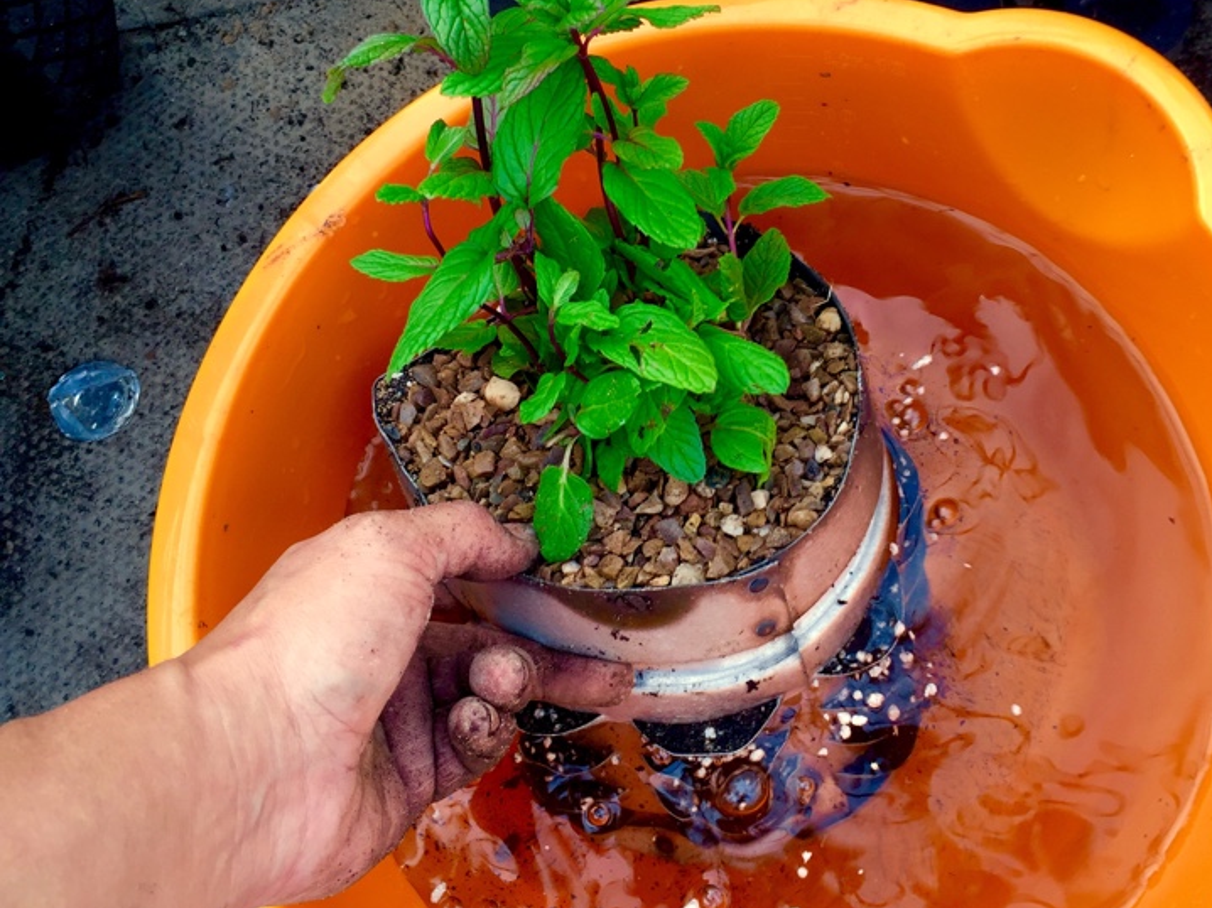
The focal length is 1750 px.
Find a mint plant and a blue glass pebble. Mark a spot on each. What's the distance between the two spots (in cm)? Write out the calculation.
Mint plant: pixel (649, 215), depth ~ 41.5 cm
Blue glass pebble: pixel (93, 400), depth ~ 68.7 cm
Gap across the image ~ 22.5 cm
Depth gap = 68.7 - 41.5 = 27.2 cm
Distance = sqrt(gap across the image**2 + depth gap**2) = sqrt(22.5**2 + 27.2**2) = 35.3 cm
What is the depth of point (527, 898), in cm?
55.3
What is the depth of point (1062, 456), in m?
0.58
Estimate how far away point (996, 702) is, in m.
0.57
